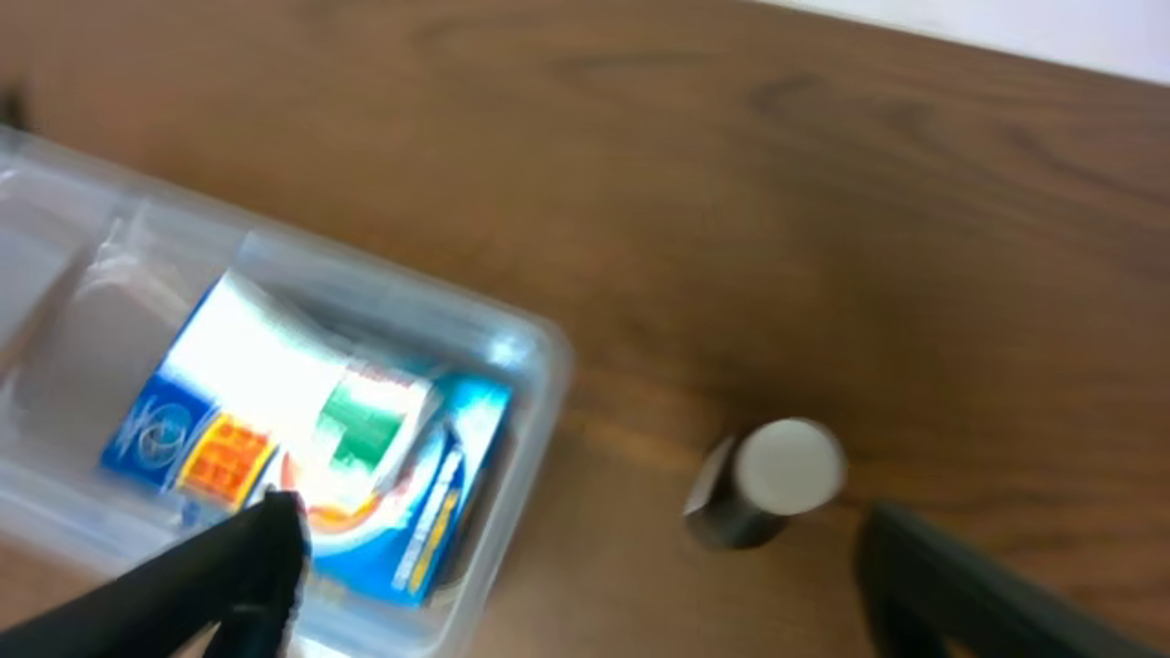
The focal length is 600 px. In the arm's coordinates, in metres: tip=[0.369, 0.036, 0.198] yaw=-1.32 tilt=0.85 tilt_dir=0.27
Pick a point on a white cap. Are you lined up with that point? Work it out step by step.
White cap: pixel (790, 457)
Where the gripper would land if lowered straight down: (587, 577)
Error right in the image ≈ 0.068 m
Error up in the image ≈ 0.034 m
Image right, in the arm's axes = (cos(yaw), sin(yaw)) = (cos(-1.32), sin(-1.32)) = (0.248, -0.969)
Image up, in the arm's axes = (-sin(yaw), cos(yaw)) = (0.969, 0.248)
Move = error right × image right + error up × image up = 0.068 × (0.248, -0.969) + 0.034 × (0.969, 0.248) = (0.050, -0.057) m
Target = tip + move = (0.369, 0.036) + (0.050, -0.057) = (0.419, -0.021) m
Length of the move = √(0.050² + (-0.057)²) = 0.076 m
Lined up (within 0.02 m)? 0.076 ≥ 0.02, so no
